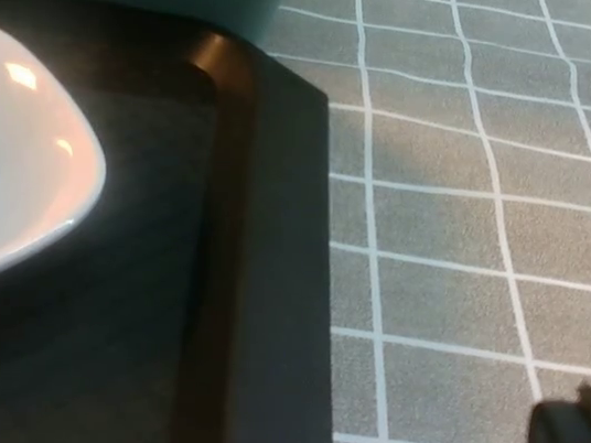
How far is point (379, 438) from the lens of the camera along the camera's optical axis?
0.923ft

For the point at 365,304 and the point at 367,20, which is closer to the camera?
the point at 365,304

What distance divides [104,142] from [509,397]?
0.507 ft

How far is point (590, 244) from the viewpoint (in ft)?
1.193

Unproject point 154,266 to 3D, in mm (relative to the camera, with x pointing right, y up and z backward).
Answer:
(-42, -13, -301)

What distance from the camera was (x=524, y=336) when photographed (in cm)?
32.1

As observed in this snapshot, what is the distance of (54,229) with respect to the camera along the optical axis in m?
0.257

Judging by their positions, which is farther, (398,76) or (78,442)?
(398,76)

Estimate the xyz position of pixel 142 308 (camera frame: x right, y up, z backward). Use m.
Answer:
(-0.044, -0.025, -0.288)

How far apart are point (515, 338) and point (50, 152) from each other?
0.512ft

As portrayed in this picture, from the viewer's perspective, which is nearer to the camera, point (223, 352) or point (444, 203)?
point (223, 352)

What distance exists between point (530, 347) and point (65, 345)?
0.144 m

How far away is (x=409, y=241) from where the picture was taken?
35.1cm

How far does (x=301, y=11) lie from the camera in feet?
1.561

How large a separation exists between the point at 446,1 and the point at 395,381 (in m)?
0.266

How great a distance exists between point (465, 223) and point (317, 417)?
0.141 meters

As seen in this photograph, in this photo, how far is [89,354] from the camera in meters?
0.273

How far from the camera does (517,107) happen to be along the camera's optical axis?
0.433m

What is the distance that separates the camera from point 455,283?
337 mm

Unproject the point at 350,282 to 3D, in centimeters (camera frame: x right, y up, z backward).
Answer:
(1.8, -2.0, -33.0)

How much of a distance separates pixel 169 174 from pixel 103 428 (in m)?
0.101
